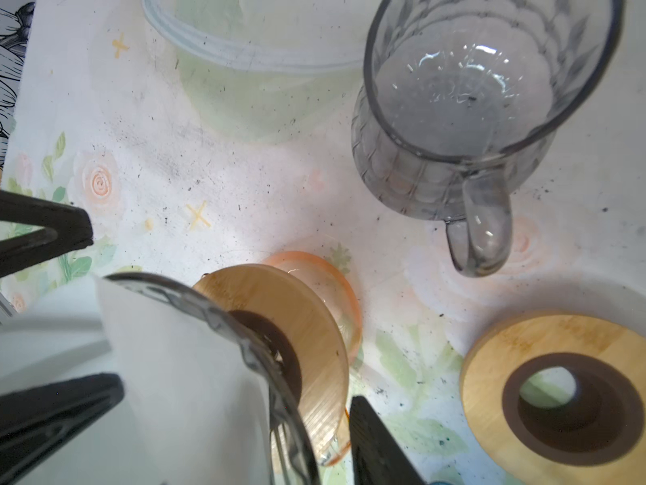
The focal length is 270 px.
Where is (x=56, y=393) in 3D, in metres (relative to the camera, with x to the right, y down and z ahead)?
(-0.069, 0.036, 0.061)

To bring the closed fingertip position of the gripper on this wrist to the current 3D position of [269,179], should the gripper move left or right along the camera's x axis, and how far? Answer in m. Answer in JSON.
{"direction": "left", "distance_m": 0.035}

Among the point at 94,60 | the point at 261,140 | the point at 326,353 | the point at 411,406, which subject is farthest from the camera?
the point at 94,60

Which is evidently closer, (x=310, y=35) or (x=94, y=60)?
(x=310, y=35)

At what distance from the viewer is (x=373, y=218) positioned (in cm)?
21.0

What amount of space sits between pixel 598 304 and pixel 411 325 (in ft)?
0.342

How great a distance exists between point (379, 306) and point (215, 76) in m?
0.231

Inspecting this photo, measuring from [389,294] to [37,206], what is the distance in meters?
0.203

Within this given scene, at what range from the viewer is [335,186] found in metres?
0.216

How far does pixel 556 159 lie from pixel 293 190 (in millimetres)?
169

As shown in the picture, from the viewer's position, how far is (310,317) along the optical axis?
121 mm

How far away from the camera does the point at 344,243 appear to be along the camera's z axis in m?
0.216

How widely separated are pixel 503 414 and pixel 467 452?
0.181 feet

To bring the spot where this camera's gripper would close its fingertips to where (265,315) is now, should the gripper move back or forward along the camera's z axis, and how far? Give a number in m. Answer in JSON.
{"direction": "forward", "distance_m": 0.034}

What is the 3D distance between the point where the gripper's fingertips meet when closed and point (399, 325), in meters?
0.136

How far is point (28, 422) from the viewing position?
2.12 inches

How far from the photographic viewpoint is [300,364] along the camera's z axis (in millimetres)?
122

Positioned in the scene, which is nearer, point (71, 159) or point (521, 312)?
point (521, 312)

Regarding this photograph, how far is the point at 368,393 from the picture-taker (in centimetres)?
21.6

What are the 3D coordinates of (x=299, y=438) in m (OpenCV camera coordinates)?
(-0.006, 0.042, 0.061)

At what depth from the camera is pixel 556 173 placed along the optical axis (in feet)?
0.598

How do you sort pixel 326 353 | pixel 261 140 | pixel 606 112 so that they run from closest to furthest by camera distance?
1. pixel 326 353
2. pixel 606 112
3. pixel 261 140

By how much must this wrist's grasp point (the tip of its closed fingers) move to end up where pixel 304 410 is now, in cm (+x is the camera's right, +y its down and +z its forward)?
(0.3, 1.8, 3.1)

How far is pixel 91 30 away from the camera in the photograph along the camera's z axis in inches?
10.78

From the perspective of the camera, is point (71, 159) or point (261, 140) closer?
point (261, 140)

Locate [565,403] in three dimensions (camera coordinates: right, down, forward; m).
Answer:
(0.151, 0.095, 0.184)

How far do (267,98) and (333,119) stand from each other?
0.061 meters
